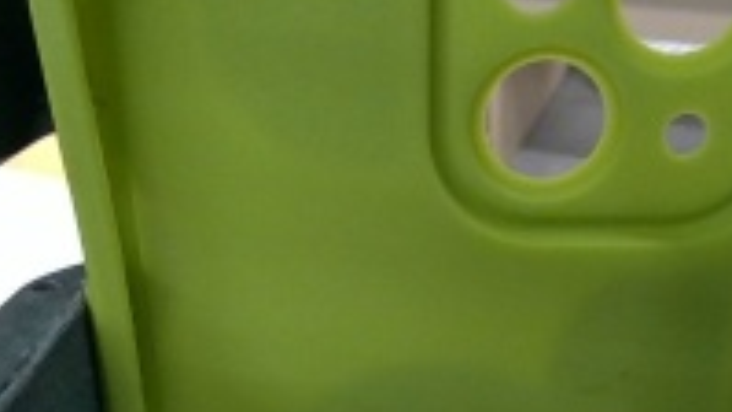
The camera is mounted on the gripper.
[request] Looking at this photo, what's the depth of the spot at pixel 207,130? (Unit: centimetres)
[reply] Roughly 7 centimetres
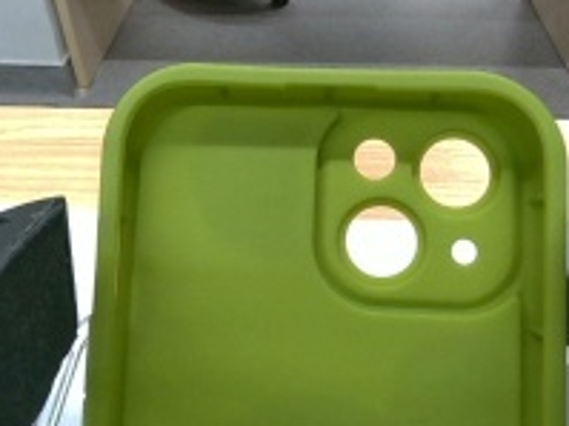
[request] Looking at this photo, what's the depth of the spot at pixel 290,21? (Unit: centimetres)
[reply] Roughly 169 centimetres
